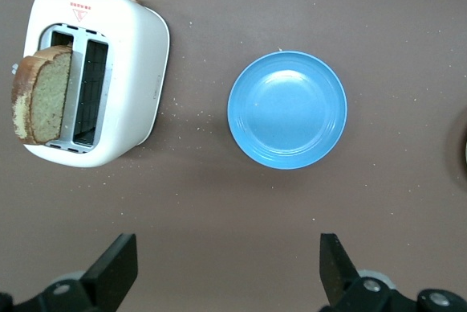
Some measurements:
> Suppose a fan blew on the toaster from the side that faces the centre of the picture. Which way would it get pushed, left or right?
Left.
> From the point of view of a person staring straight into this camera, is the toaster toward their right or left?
Right.
